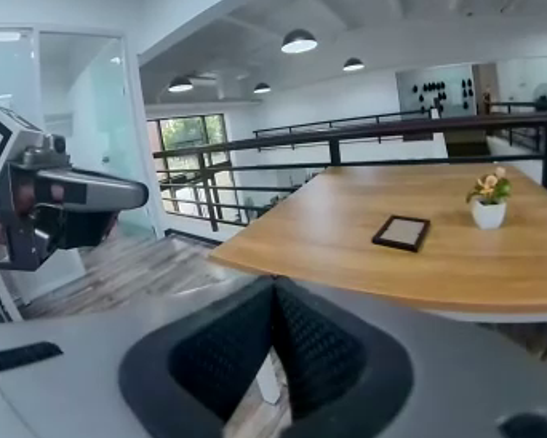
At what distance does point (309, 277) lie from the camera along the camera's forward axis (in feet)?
1.70

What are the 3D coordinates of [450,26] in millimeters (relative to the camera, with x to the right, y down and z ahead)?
(4089, -4070, 3556)

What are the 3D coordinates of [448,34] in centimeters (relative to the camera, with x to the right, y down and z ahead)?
(407.6, -392.9, 368.7)

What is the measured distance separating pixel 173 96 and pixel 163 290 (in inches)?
171.08

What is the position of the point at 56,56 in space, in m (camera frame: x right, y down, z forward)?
(-2.311, -1.539, 1.621)

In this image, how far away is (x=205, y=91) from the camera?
5.07 meters

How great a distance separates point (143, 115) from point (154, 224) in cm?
122.9

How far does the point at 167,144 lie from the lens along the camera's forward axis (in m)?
5.19

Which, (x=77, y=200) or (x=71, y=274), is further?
(x=71, y=274)

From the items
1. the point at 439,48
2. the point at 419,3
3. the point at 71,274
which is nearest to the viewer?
the point at 71,274

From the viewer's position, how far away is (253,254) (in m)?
0.64

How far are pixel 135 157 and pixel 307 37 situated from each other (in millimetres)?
2632

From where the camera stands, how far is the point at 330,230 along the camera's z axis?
2.252ft

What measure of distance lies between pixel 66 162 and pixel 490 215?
82.0cm

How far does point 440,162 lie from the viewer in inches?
44.79

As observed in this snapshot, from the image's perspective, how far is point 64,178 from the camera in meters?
0.18

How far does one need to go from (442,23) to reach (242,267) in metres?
6.58

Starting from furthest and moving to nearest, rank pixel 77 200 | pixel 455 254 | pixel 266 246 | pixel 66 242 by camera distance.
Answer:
1. pixel 266 246
2. pixel 455 254
3. pixel 66 242
4. pixel 77 200

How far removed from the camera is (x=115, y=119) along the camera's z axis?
2301 millimetres

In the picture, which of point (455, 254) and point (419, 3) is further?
point (419, 3)

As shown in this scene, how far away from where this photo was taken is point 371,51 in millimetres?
4619

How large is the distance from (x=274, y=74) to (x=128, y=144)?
4.80m
